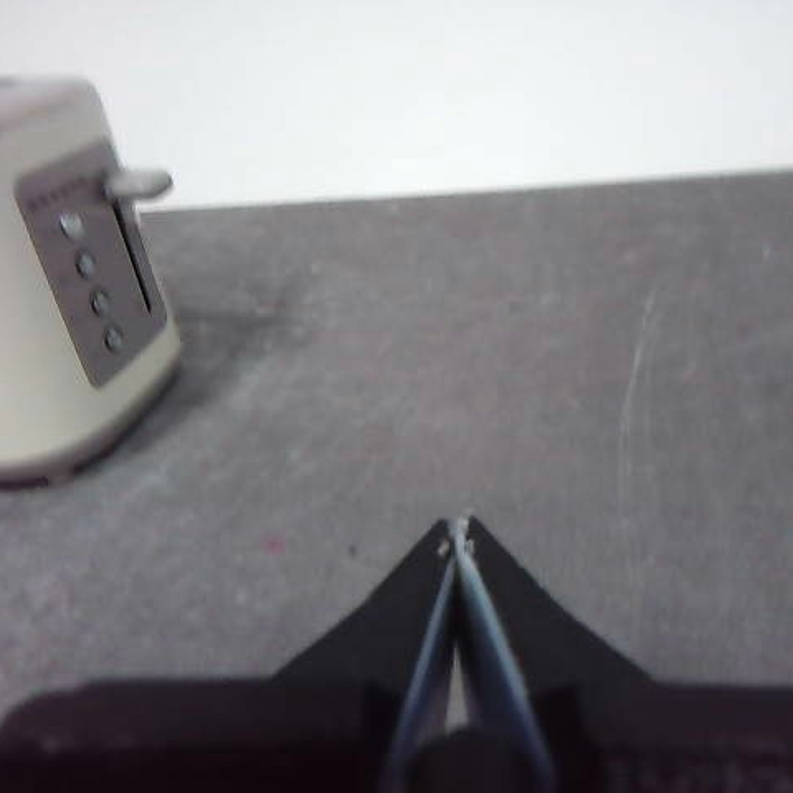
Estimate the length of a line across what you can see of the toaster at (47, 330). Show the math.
Physical size ≈ 19.5 cm
Edge pixels: (47, 80), (47, 478)
Size in the image = 478 − 80 = 398 px
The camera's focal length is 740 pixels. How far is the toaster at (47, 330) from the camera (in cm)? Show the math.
Distance from the camera = focal length × physical size / size in the image = 740 × 19.5 / 398 = 36.3 cm
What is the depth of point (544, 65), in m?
0.689
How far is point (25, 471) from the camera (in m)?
0.372
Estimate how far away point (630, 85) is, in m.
0.690
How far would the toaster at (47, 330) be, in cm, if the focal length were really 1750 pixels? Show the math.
Distance from the camera = focal length × physical size / size in the image = 1750 × 19.5 / 398 = 85.7 cm
